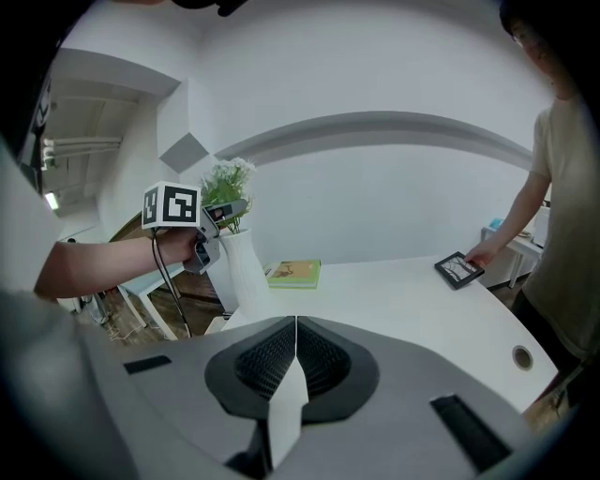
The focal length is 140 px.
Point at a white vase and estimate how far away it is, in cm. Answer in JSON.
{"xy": [250, 287], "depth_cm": 33.2}
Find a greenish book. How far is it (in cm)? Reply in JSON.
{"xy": [298, 274], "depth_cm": 50.9}
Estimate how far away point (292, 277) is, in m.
0.500
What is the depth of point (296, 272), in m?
0.525
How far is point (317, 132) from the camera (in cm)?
75.0
